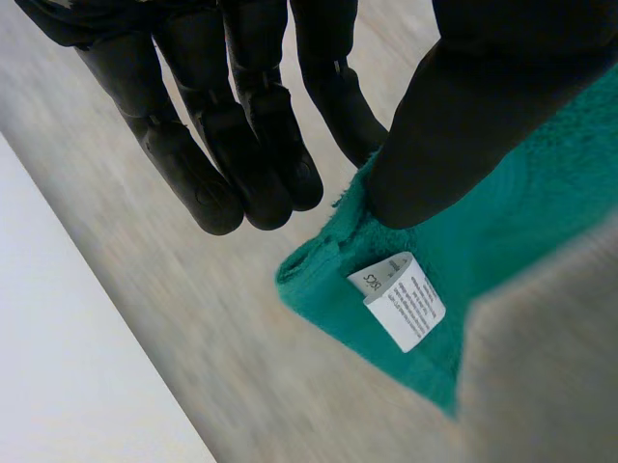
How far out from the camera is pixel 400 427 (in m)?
0.463

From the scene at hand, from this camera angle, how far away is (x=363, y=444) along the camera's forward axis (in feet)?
1.530

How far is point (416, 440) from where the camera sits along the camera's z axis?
1.512ft

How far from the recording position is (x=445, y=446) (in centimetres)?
46.2

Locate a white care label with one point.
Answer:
(401, 300)

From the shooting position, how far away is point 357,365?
475 mm

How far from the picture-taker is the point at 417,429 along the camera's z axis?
463 mm

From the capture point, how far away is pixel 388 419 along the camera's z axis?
46.6cm
